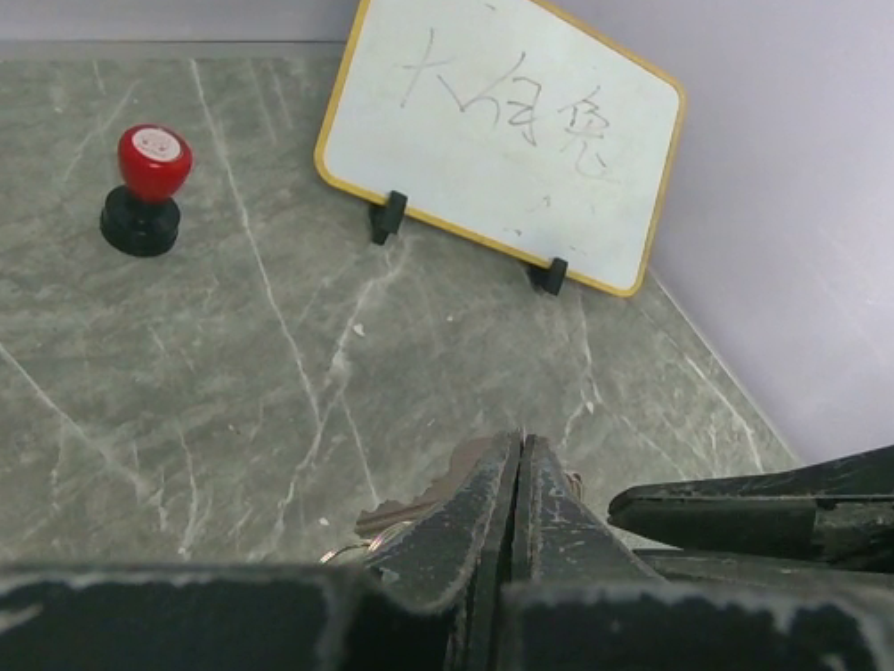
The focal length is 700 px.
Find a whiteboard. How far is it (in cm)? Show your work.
Position in the image: (504, 130)
Edges: (348, 47), (668, 171)
Size in pixels = sqrt((668 - 348)^2 + (171 - 47)^2) = 343 px
Actual size: about 29.6 cm
Distance = focal length * actual size / size in pixels = 700 * 29.6 / 343 = 60.4 cm
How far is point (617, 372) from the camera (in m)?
0.610
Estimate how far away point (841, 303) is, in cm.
67.5
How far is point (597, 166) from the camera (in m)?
0.611
